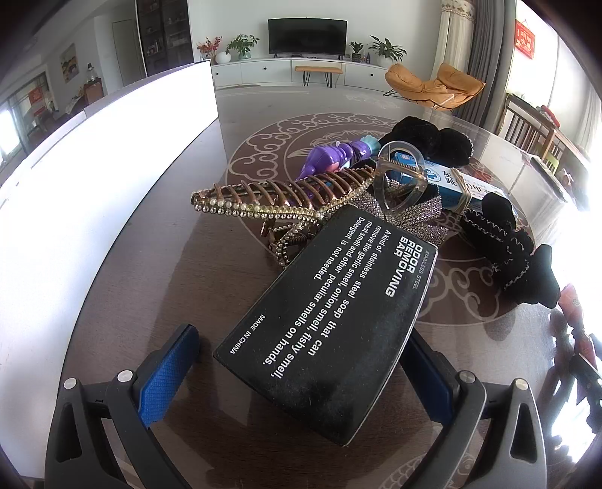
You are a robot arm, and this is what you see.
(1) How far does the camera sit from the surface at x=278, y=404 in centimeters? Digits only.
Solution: 6.6
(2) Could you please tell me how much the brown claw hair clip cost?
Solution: I'm sorry, but I can't tell the hair clip's price from the photo.
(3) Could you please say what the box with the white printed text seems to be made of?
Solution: It seems to be made of thin cardboard.
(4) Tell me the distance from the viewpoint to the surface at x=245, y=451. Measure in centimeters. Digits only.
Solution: 7.8
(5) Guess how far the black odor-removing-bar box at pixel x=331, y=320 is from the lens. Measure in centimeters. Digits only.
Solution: 8.3
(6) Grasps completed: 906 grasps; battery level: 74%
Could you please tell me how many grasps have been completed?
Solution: A total of 906 grasps have been completed.
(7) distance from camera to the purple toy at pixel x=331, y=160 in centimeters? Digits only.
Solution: 11.8
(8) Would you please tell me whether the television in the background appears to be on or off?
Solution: The television appears to be off, as its screen is dark.
